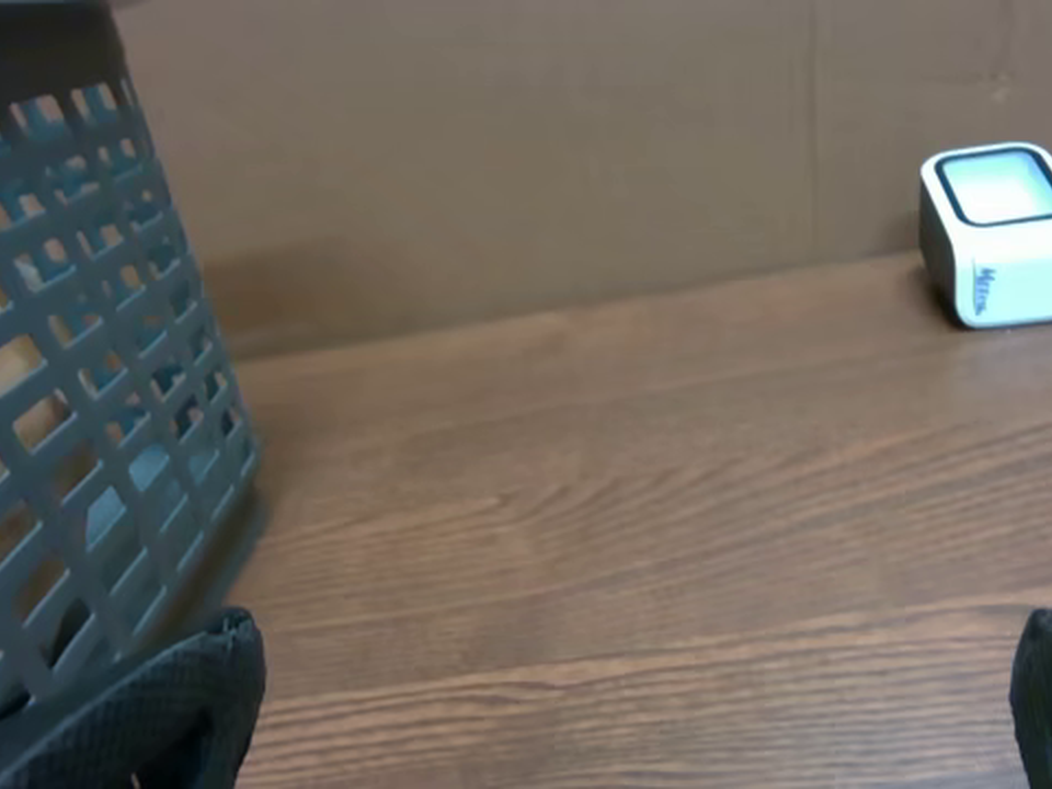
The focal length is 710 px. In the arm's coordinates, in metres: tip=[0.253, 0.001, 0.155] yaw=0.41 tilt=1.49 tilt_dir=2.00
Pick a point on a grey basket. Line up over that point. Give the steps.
Grey basket: at (42, 167)
Spot straight below the gripper: below the picture
Gap right in the picture ≈ -0.216 m
Gap up in the picture ≈ 0.206 m
Picture right, in the arm's axes = (cos(yaw), sin(yaw)) = (cos(0.41), sin(0.41)) = (0.917, 0.399)
Picture up, in the arm's axes = (-sin(yaw), cos(yaw)) = (-0.399, 0.917)
Move = gap right × picture right + gap up × picture up = -0.216 × (0.917, 0.399) + 0.206 × (-0.399, 0.917) = (-0.280, 0.103) m
New position = tip + move = (0.253, 0.001) + (-0.280, 0.103) = (-0.027, 0.104) m
Length of the move = √((-0.280)² + 0.103²) = 0.298 m
Lined up to begin with (within 0.02 m)? 0.298 ≥ 0.02, so no
